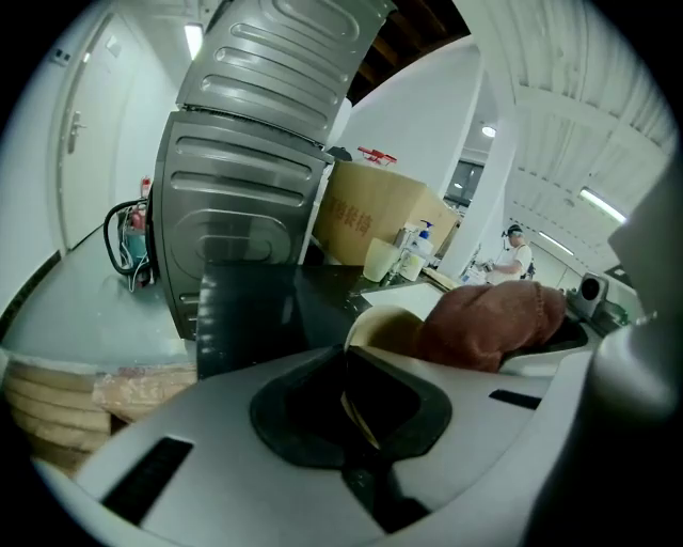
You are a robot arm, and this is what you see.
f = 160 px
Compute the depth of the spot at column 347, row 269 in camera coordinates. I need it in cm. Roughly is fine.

Its depth is about 43 centimeters.

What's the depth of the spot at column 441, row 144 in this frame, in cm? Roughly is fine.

86 centimeters, roughly.

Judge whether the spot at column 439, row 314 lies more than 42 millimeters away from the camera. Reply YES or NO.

YES

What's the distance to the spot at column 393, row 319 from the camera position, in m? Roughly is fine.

Approximately 0.14 meters.

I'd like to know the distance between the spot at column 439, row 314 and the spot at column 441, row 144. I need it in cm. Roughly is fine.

Straight line: 135 centimeters.

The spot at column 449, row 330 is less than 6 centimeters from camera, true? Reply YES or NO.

NO

